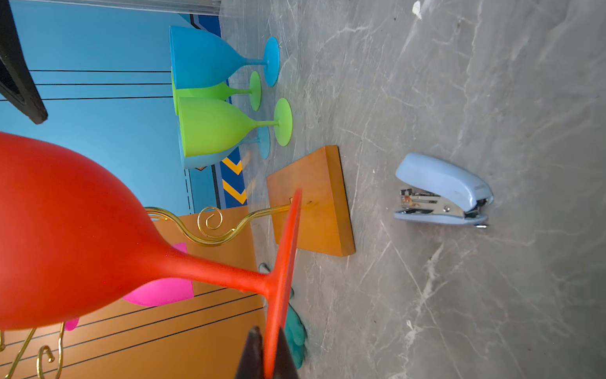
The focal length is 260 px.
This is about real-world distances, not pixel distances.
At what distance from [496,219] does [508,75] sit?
81 mm

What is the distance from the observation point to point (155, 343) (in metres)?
0.609

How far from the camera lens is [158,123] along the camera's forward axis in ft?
2.263

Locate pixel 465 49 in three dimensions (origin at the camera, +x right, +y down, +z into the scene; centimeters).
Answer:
(10.4, -8.5, 19.0)

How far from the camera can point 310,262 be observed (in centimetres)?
42.0

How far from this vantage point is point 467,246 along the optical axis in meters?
0.205

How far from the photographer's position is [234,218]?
0.743 meters

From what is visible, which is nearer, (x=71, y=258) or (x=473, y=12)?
(x=71, y=258)

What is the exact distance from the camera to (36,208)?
78 mm

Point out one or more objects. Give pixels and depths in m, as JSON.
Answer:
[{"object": "blue stapler", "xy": [443, 192], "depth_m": 0.188}]

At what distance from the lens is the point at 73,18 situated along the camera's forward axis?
2.067 feet

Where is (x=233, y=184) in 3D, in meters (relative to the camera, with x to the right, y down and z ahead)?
(-0.210, -0.014, 0.758)

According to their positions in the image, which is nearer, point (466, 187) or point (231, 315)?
point (466, 187)

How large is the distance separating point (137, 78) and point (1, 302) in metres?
0.777

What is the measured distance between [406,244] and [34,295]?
0.826ft

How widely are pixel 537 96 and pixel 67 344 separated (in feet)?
2.770

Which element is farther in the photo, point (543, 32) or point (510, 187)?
point (510, 187)

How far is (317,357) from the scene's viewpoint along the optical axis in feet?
1.440
